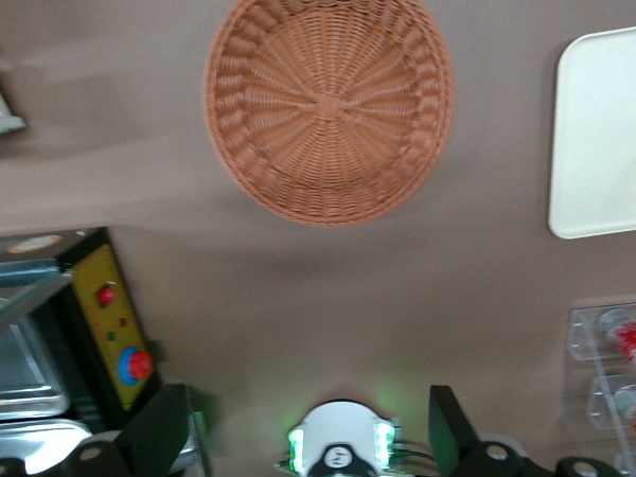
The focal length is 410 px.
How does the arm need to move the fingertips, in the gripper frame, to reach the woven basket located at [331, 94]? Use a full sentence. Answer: The gripper-frame move from the fingertips to the woven basket located at [331, 94] is 0.001 m right, 0.198 m up and 0.389 m forward.
